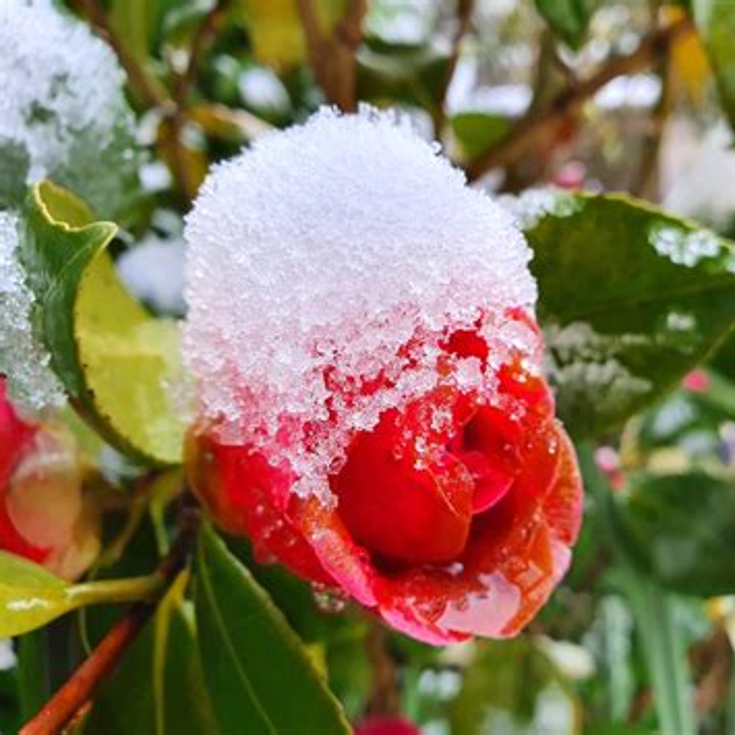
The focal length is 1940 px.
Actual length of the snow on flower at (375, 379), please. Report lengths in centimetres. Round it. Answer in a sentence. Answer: The length of the snow on flower at (375, 379) is about 7cm.
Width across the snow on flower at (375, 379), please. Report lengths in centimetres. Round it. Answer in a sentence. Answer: The breadth of the snow on flower at (375, 379) is about 4cm.
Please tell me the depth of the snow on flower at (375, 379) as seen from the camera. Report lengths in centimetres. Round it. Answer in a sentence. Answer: The distance from the camera to the snow on flower at (375, 379) is 23cm.
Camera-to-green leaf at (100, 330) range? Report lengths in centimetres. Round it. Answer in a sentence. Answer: From the look of it, the green leaf at (100, 330) is 28cm from the camera.
